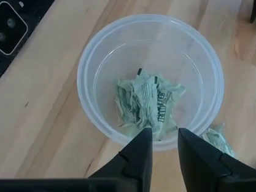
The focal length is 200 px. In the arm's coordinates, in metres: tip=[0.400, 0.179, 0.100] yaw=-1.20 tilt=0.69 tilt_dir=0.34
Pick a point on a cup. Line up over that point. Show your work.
Cup: pixel (139, 50)
Where the gripper would land: (164, 144)
Offset right in the image: about -0.018 m
Offset up in the image: about 0.091 m
Image right, in the arm's axes = (cos(yaw), sin(yaw)) = (cos(-1.20), sin(-1.20)) = (0.362, -0.932)
Image up, in the arm's axes = (-sin(yaw), cos(yaw)) = (0.932, 0.362)
Move = offset right * image right + offset up * image up = -0.018 * (0.362, -0.932) + 0.091 * (0.932, 0.362) = (0.078, 0.050) m
Goal = tip + move = (0.400, 0.179) + (0.078, 0.050) = (0.478, 0.229) m
Distance to move = sqrt(0.078^2 + 0.050^2) = 0.093 m
Lined up to begin with (within 0.02 m)? 0.093 >= 0.02, so no
